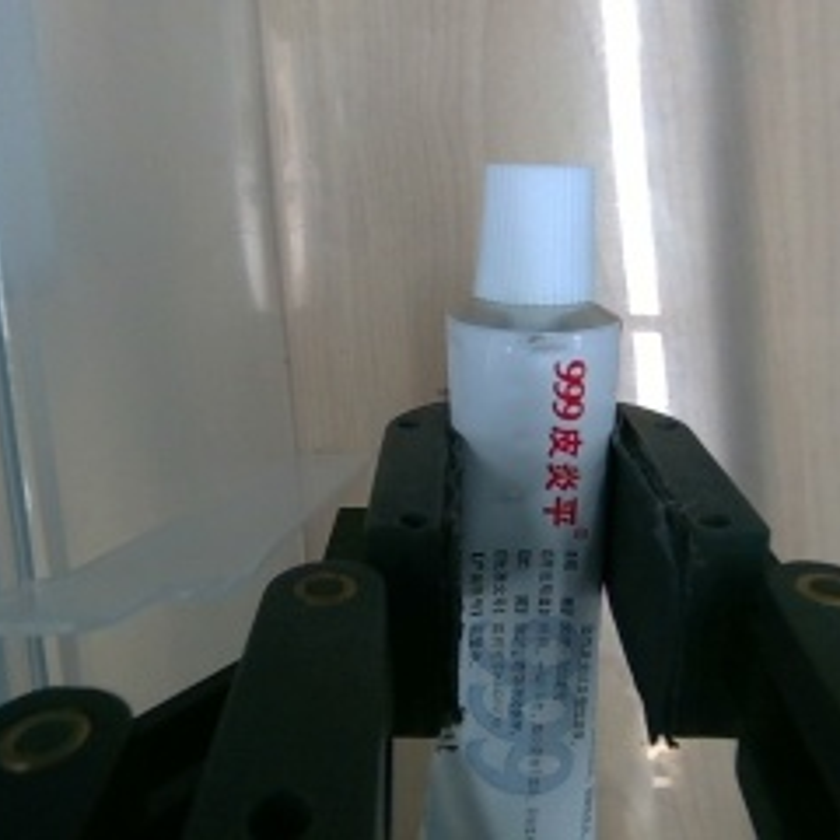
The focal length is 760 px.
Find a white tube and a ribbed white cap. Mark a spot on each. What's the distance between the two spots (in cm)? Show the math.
White tube: pixel (533, 341), depth ≈ 8.7 cm
Ribbed white cap: pixel (533, 264), depth ≈ 9.1 cm
Gap across the image ≈ 1.0 cm
Depth gap = 9.1 − 8.7 = 0.4 cm
Total distance = √(gap across the image² + depth gap²) = √(1.0² + 0.4²) = 1.1 cm
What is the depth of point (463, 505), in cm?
9.3
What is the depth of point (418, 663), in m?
0.077
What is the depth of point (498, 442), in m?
0.090
